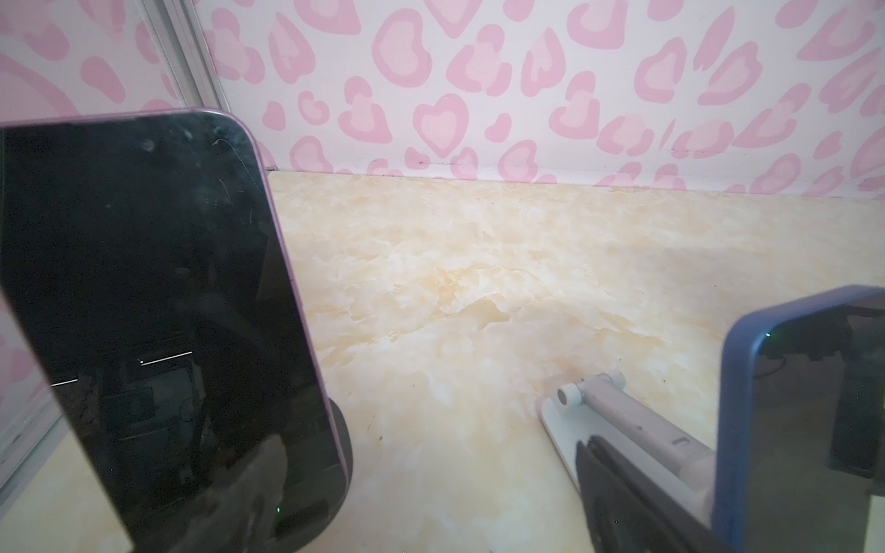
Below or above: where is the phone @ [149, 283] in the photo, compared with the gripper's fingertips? above
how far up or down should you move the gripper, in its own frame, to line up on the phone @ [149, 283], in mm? up 45
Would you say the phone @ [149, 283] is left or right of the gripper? left
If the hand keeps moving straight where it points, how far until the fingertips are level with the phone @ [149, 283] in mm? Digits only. 21
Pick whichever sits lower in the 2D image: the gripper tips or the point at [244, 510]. the point at [244, 510]
